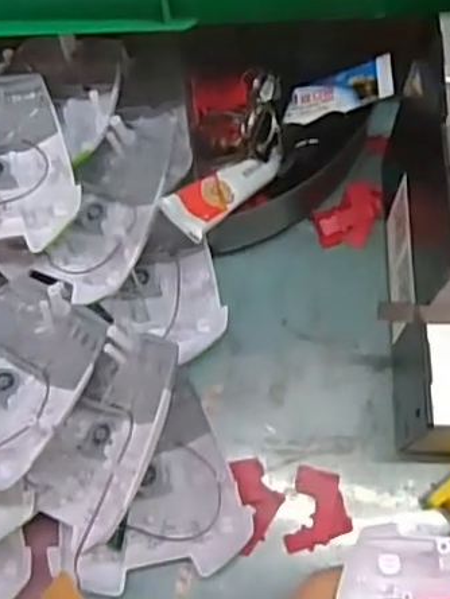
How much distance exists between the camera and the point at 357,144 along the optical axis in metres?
0.472

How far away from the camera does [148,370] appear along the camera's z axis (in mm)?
392

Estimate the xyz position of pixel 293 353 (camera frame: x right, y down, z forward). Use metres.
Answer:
(0.039, 0.031, 0.441)

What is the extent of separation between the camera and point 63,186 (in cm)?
40.5

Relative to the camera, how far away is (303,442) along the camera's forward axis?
42.5cm

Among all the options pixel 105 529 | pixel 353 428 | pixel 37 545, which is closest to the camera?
pixel 105 529

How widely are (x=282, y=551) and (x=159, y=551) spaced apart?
0.212 ft

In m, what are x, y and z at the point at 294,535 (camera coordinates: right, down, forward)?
(0.037, 0.125, 0.406)

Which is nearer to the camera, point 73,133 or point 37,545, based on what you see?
point 37,545

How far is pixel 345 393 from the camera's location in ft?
1.421

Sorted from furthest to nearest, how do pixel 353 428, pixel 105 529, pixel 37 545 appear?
pixel 353 428 > pixel 37 545 > pixel 105 529

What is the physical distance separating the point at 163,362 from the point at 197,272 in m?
0.078

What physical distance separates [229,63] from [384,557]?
0.303m

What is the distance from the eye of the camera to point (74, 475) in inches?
15.33

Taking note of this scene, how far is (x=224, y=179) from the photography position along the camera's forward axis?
411 mm

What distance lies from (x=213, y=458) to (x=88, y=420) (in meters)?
0.069

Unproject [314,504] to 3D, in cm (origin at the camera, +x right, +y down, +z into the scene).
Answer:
(4.8, 11.1, 41.3)

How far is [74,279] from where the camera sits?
0.426 meters

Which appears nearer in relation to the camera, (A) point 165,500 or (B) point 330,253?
(A) point 165,500

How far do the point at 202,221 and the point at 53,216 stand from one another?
0.082 meters

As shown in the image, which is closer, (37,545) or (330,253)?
(37,545)

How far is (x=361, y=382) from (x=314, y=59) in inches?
7.58

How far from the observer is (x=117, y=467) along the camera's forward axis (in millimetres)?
357
